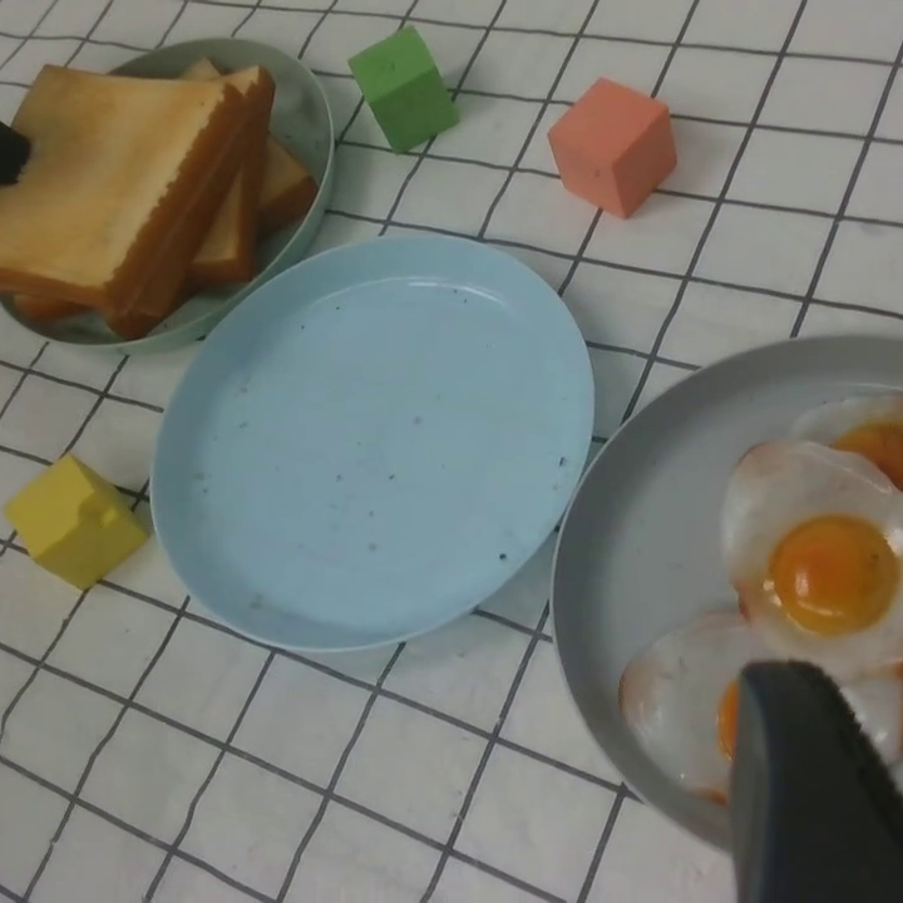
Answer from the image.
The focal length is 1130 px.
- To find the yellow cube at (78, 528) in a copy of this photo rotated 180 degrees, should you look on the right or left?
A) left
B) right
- B
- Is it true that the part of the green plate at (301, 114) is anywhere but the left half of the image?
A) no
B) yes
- A
